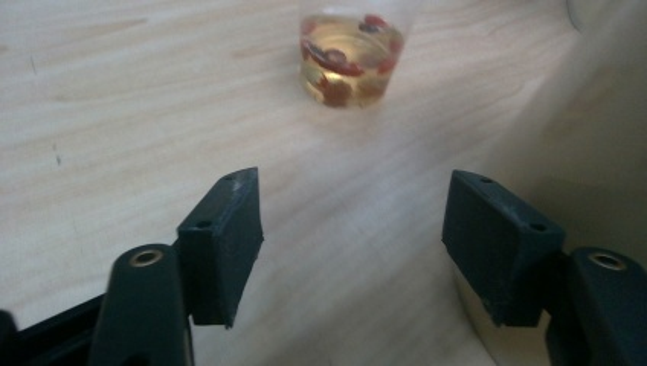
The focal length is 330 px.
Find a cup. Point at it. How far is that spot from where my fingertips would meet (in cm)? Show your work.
Where the fingertips would meet: at (353, 202), depth ≈ 11.2 cm
Cup: at (353, 32), depth ≈ 17.0 cm
Forward = object depth − fingertip depth = 17.0 − 11.2 = 5.8 cm
Right of the fingertips ≈ 0.5 cm
Down from the fingertips ≈ -8.4 cm
Straight-line distance = √(forward² + right² + down²) = √(5.8² + 0.5² + (-8.4)²) = 10.2 cm
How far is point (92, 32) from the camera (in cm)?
18.8
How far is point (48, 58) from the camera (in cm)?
17.3
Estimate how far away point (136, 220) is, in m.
0.131
